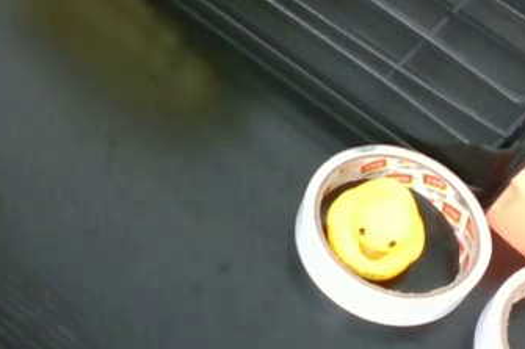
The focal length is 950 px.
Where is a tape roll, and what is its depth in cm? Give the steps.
Pixel: (364, 298)
Endpoints: (304, 193), (478, 280)
Size in the image = √((478 - 304)² + (280 - 193)²) = 195 px
Real size ≈ 9.1 cm
Depth = focal length × real size / size in the image = 950 × 9.1 / 195 = 44.3 cm
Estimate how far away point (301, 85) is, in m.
0.512
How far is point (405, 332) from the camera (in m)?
0.445
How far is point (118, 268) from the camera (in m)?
0.433
